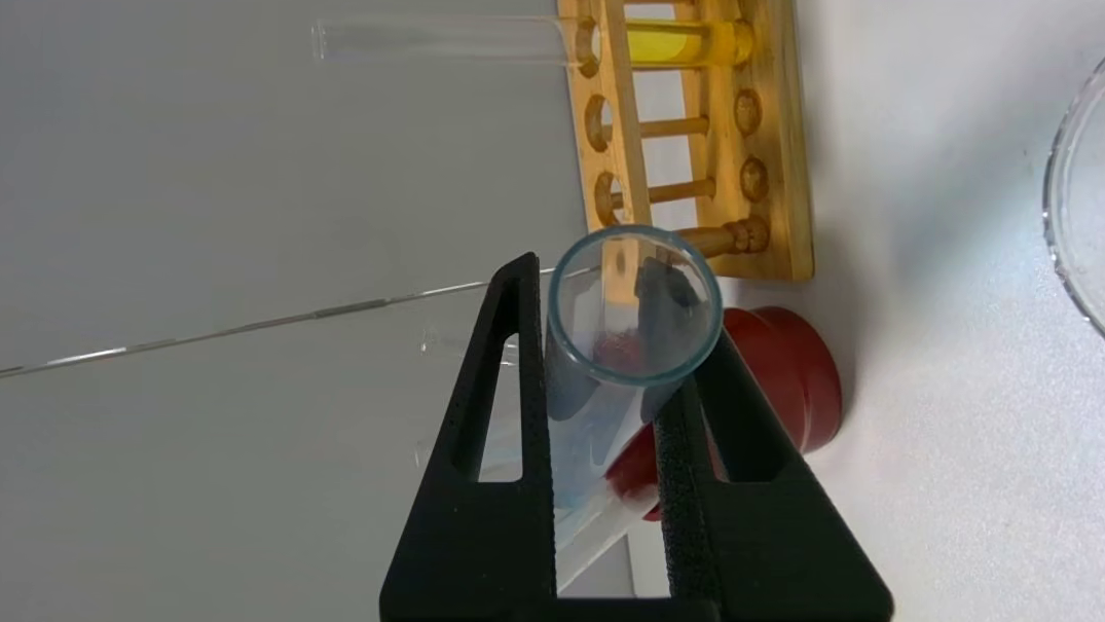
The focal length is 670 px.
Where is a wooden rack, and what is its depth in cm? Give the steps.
Location: (748, 186)
Endpoints: (573, 116), (800, 97)
Span in the image = sqrt((800 - 573)^2 + (116 - 97)^2) = 228 px
Real span ≈ 9.5 cm
Depth = focal length * real span / span in the image = 670 * 9.5 / 228 = 27.9 cm
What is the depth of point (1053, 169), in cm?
18.2
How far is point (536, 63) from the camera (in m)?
0.47
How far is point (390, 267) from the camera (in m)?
0.44
